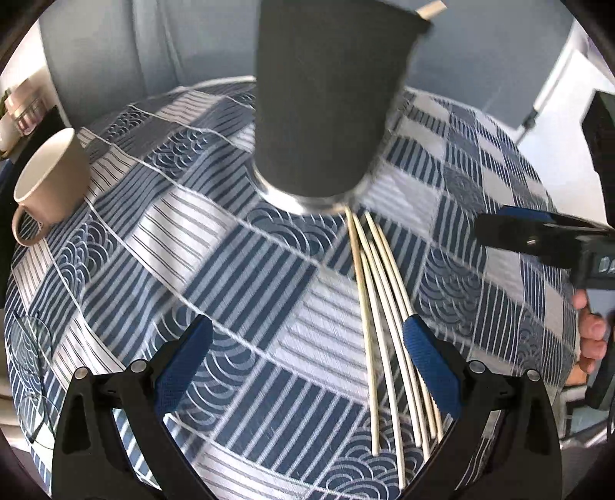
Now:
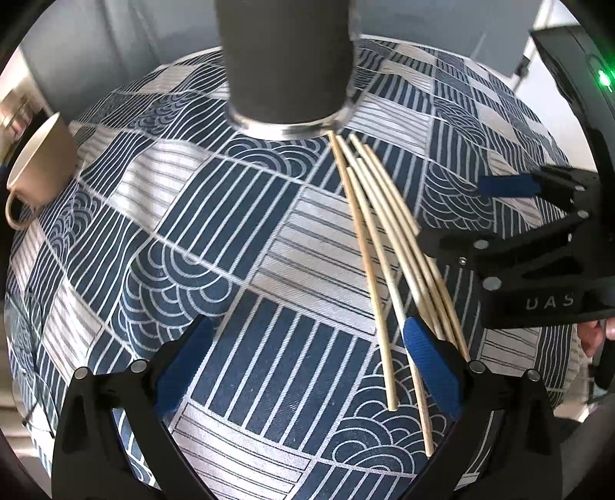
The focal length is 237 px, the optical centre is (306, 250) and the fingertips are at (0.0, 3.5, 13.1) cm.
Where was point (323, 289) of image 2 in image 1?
[330, 363]
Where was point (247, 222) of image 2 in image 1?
[270, 299]
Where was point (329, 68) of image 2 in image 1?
[358, 141]
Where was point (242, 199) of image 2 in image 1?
[266, 275]
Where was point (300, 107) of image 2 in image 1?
[324, 182]
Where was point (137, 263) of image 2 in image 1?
[162, 321]
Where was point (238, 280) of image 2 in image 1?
[260, 352]
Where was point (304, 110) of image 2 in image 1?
[327, 187]
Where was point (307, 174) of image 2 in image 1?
[324, 255]
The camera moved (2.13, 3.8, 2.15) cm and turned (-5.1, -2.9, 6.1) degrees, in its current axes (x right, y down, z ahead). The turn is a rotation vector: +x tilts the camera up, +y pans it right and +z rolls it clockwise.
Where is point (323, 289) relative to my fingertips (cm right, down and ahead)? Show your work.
Match in image 1: (330, 363)
Lens distortion: too large to triangulate
Depth ≈ 12.6 cm
Right of the camera = (x − centre x) × depth ÷ focal length = (323 − 306) × 12.6 ÷ 237 = 0.9 cm
Down from the camera = (y − centre y) × depth ÷ focal length = (289 − 250) × 12.6 ÷ 237 = 2.1 cm
From the fingertips = (right, down, depth) − fingertips = (0.9, 2.1, 12.6) − (0.0, 3.5, 13.1) = (0.9, -1.4, -0.5) cm
Would closing now pinch that exact spot? maybe
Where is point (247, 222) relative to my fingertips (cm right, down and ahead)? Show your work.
Match in image 1: (270, 299)
Lens distortion: small
Without the rotation = (270, 299) rotated by (5.1, 2.9, -6.1) degrees = (287, 280)
Disparity in y = 280 − 222 = 58 px
Pixels from centre = 280 − 250 = 30 px
Depth = (focal length × move down − pixels from centre × move ahead) ÷ disparity = (237 × 3.8 − 30 × 2.15) ÷ 58 = (900.6 − 64.5) ÷ 58 = 836.1 ÷ 58 = 14.4 cm
Right of the camera ≈ -3.7 cm
Down from the camera ≈ -1.8 cm
From the fingertips = (right, down, depth) − fingertips = (-3.7, -1.8, 14.4) − (0.0, 3.5, 13.1) = (-3.7, -5.3, 1.3) cm
Would closing now pinch that exact spot? no
